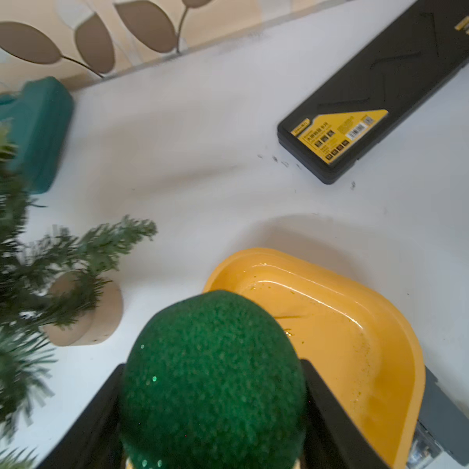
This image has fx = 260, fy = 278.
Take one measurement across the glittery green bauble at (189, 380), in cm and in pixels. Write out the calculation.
Actual span ≈ 5.4 cm
Edge pixels: (123, 380), (304, 380)
Span in the image = 304 − 123 = 181 px
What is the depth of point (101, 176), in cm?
41.0
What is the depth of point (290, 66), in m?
0.359
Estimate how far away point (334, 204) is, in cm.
28.4
